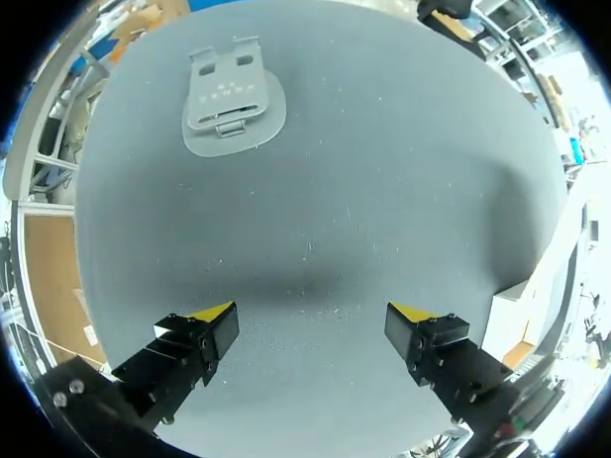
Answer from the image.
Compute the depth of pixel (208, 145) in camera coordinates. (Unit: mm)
around 136 mm

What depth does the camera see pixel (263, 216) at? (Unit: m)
around 0.141 m

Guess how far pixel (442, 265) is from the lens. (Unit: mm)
around 159 mm

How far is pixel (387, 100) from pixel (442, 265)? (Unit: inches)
around 6.3 in

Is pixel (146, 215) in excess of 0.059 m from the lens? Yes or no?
yes

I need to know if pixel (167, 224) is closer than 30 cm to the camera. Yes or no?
yes

